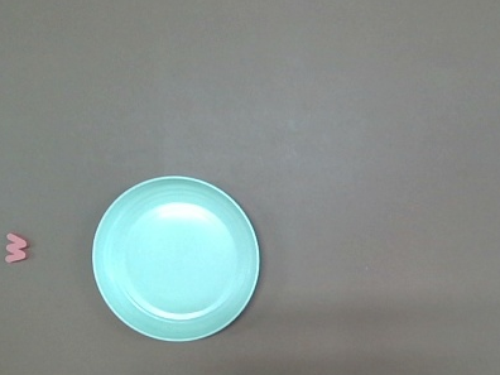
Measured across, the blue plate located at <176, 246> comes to 0.199 meters.
